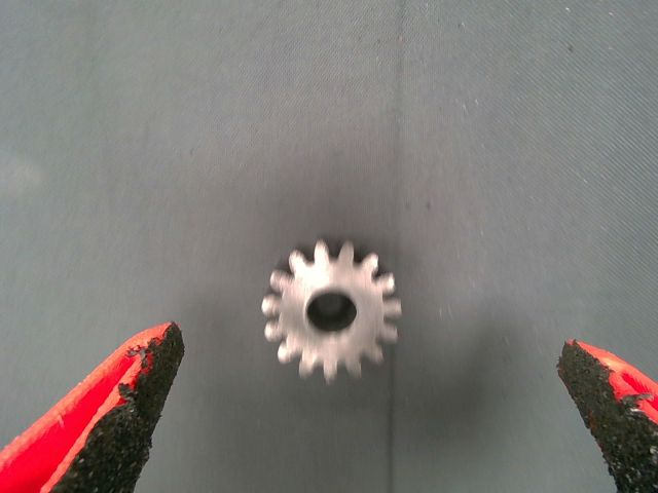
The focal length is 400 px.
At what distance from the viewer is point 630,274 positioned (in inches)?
5.86

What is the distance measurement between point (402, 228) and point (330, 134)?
0.041 m

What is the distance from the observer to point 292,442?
0.154 meters

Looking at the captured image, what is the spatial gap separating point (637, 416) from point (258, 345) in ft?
0.366

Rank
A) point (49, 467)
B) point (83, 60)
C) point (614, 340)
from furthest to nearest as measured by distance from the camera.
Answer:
point (614, 340)
point (83, 60)
point (49, 467)

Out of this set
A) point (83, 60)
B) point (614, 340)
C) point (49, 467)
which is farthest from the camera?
point (614, 340)

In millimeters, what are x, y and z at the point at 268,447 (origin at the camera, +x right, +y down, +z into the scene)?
(-26, 76, 154)

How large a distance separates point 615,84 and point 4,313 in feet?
0.753

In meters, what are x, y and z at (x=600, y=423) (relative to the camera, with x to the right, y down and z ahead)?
(0.054, 0.036, 0.081)

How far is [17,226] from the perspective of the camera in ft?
0.444

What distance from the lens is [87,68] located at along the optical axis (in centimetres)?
12.9

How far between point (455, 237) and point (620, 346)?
3.13 inches

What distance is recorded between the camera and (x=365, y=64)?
0.133 meters

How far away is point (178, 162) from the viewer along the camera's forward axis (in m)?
0.135

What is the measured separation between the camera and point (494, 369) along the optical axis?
153 millimetres

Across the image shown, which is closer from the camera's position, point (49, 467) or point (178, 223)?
point (49, 467)

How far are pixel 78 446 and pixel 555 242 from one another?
15.1 centimetres

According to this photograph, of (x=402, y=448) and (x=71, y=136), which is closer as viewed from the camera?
(x=71, y=136)

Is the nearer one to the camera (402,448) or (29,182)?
(29,182)

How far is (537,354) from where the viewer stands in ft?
0.500

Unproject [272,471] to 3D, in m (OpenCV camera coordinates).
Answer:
(-0.025, 0.087, 0.156)

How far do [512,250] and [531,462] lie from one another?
8.8cm

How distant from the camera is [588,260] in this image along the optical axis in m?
0.147
